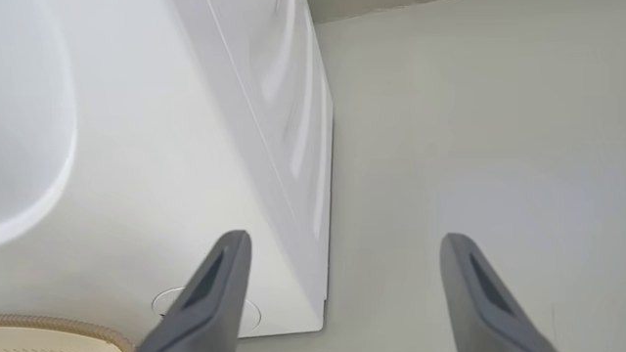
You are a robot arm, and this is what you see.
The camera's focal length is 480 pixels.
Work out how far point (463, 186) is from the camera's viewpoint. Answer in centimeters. around 60.1 cm
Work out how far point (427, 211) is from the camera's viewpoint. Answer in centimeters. around 58.7 cm
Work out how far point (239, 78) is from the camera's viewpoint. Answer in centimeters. around 33.6 cm
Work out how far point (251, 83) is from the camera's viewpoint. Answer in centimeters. around 36.6 cm
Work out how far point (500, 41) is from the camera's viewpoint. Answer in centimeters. around 78.3 cm
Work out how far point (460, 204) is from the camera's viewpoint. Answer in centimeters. around 58.3 cm
